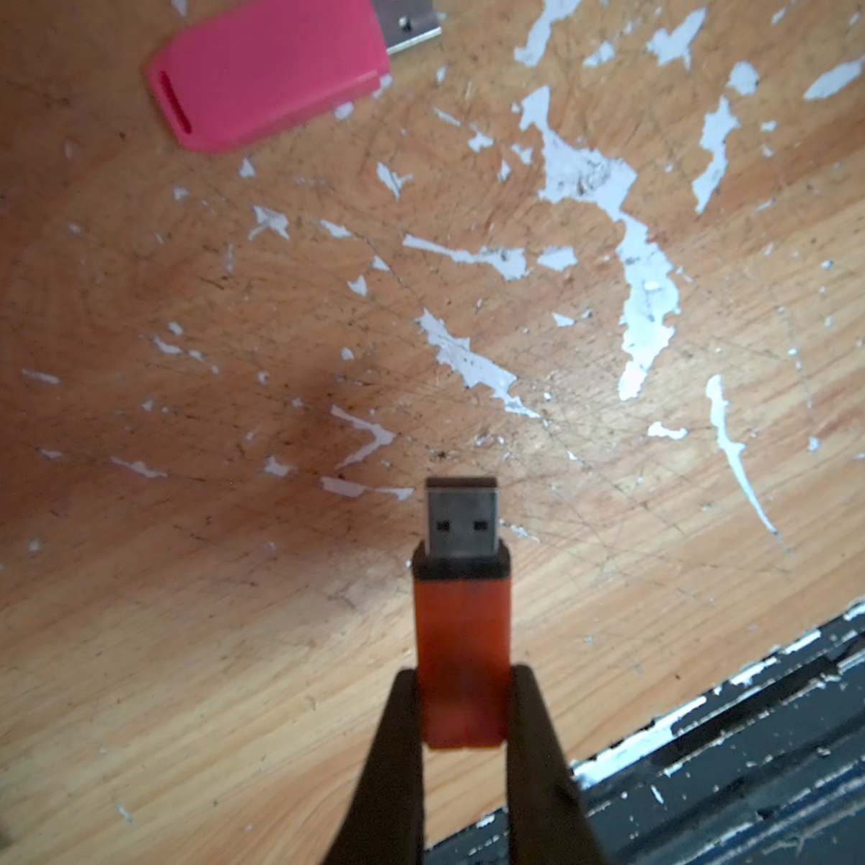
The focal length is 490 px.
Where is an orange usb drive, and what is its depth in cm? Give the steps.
Position in the image: (463, 608)
Edges: (459, 478), (465, 747)
Size in pixels = sqrt((465 - 459)**2 + (747 - 478)**2) = 269 px
Actual size ~ 4.8 cm
Distance = focal length * actual size / size in pixels = 490 * 4.8 / 269 = 8.7 cm
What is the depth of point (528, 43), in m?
0.103
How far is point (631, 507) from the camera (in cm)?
13.3
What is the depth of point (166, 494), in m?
0.117
